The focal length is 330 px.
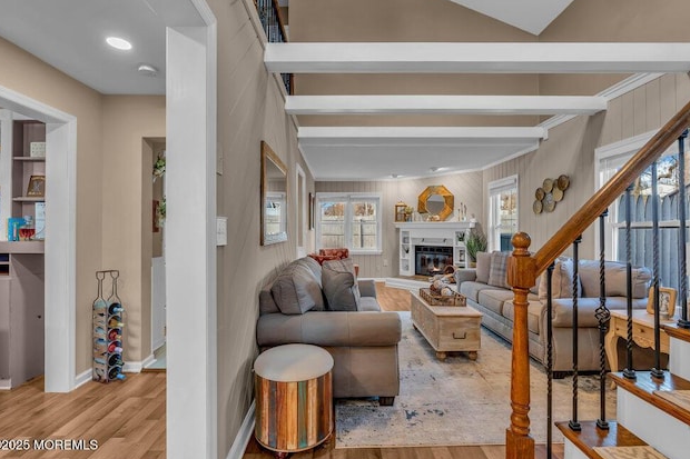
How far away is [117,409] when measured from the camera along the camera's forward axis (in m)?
2.37

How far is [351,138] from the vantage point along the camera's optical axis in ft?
14.6

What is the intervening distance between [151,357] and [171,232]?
238 centimetres

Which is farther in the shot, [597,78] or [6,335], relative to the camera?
[597,78]

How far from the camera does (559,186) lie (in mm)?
4284

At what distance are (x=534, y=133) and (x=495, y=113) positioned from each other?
4.63ft

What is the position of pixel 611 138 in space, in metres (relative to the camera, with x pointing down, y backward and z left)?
(-0.97, -3.54, -2.84)

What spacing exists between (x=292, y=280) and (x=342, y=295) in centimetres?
39

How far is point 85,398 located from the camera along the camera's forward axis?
252cm

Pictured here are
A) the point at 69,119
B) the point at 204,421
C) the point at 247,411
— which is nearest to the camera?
the point at 204,421

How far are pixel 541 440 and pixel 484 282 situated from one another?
2.92 m

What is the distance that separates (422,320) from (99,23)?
3.65 metres

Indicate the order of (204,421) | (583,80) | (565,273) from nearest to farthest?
1. (204,421)
2. (565,273)
3. (583,80)

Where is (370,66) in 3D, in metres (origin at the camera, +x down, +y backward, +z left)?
(-1.25, -2.54, -0.19)

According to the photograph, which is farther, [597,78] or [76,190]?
[597,78]

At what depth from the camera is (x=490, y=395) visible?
2547 millimetres

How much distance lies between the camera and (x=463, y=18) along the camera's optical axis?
444 cm

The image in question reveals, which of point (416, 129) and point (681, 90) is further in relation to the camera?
point (416, 129)

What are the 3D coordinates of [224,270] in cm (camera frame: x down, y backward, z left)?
(21, -166, 60)

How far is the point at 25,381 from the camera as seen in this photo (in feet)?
9.00

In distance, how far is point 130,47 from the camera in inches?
84.3

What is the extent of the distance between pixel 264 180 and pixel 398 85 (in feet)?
9.93

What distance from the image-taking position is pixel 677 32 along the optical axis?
2772 mm
